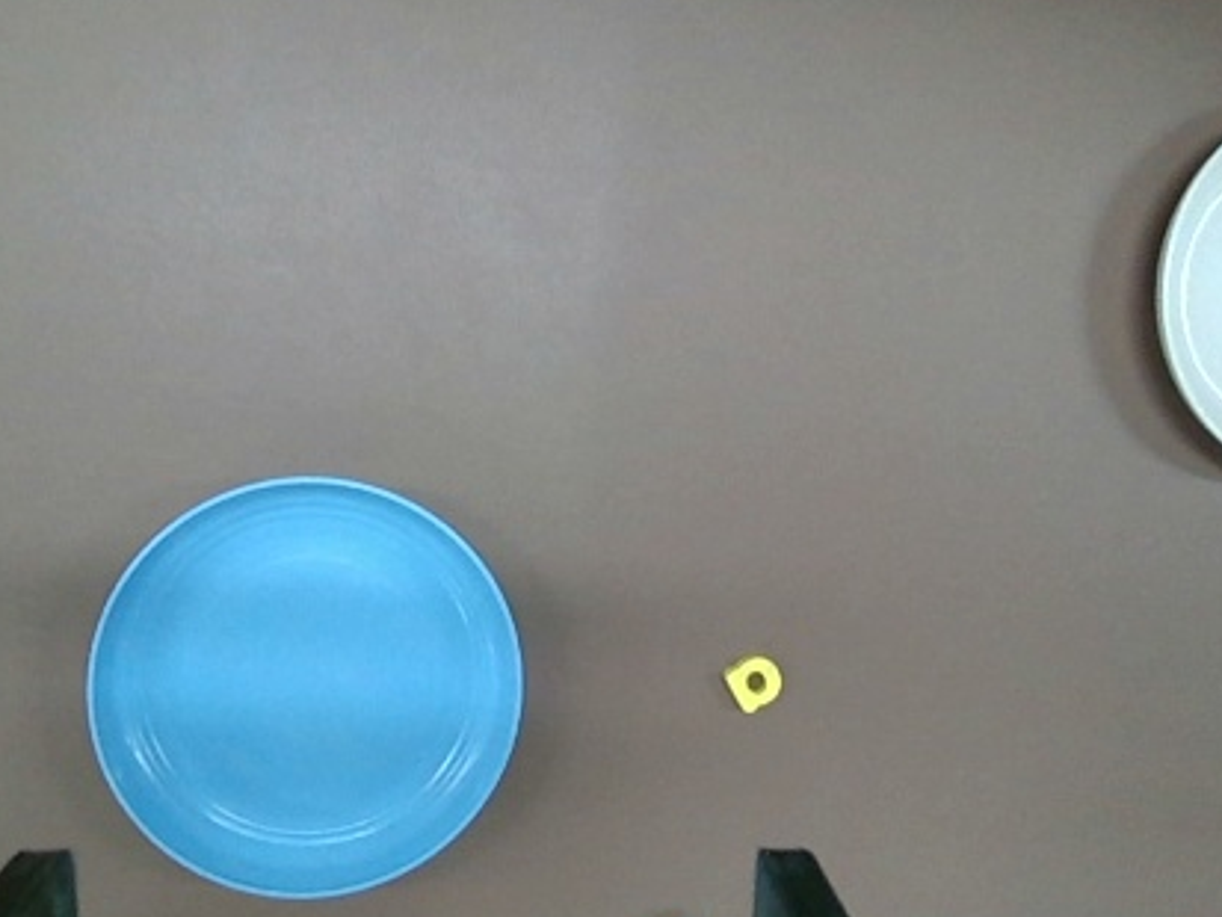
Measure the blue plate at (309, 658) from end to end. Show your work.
Physical size: about 19.8 cm
Edges: (90, 689), (522, 689)
Size in pixels = 522 - 90 = 432 px
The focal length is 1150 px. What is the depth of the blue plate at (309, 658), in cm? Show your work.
Distance = focal length * physical size / size in pixels = 1150 * 19.8 / 432 = 52.7 cm
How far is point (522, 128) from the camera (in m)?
0.549
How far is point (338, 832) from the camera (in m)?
0.552
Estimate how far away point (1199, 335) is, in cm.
58.8
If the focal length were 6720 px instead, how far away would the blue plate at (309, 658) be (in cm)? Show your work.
Distance = focal length * physical size / size in pixels = 6720 * 19.8 / 432 = 308.0 cm
